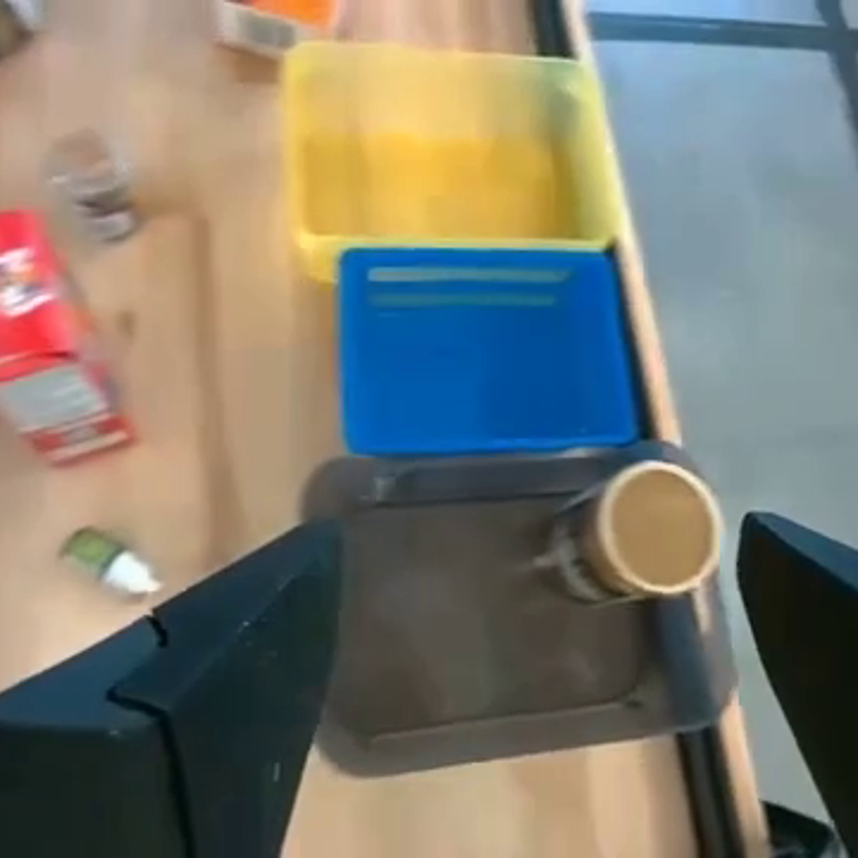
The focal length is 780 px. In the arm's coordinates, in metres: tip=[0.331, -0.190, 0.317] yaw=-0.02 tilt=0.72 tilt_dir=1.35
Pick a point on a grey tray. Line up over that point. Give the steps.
Grey tray: pixel (442, 644)
Spot straight below the gripper: (395, 661)
Error right in the image ≈ 0.025 m
Error up in the image ≈ 0.009 m
Image right, in the arm's axes = (cos(yaw), sin(yaw)) = (cos(-0.02), sin(-0.02)) = (1.000, -0.020)
Image up, in the arm's axes = (-sin(yaw), cos(yaw)) = (0.020, 1.000)
Move = error right · image right + error up · image up = 0.025 · (1.000, -0.020) + 0.009 · (0.020, 1.000) = (0.025, 0.008) m
Goal = tip + move = (0.331, -0.190) + (0.025, 0.008) = (0.356, -0.182) m
Length of the move = √(0.025² + 0.008²) = 0.026 m
Lined up already (within 0.02 m)? 0.026 ≥ 0.02, so no
